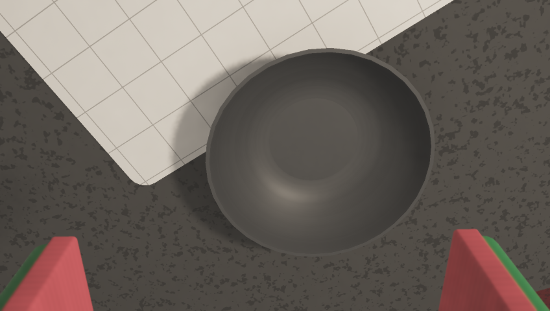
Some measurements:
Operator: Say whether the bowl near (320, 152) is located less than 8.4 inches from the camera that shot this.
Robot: nope
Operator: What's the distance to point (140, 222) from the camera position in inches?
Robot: 17.1
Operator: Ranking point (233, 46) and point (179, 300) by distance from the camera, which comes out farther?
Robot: point (179, 300)
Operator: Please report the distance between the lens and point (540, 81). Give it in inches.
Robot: 15.7
